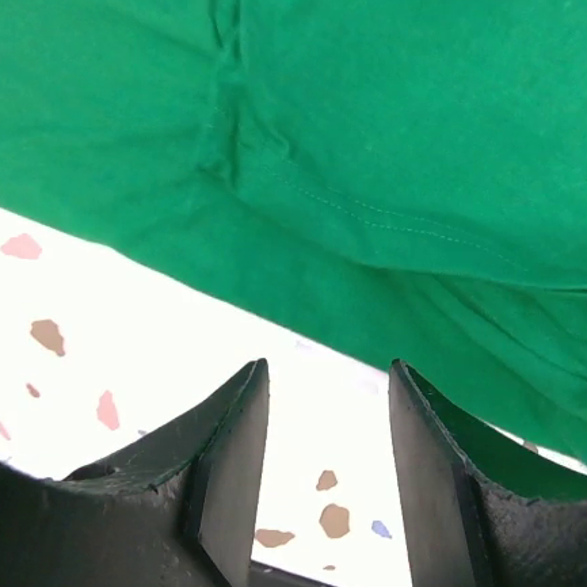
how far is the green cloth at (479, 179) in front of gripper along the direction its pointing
~70 mm
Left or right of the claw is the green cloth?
right
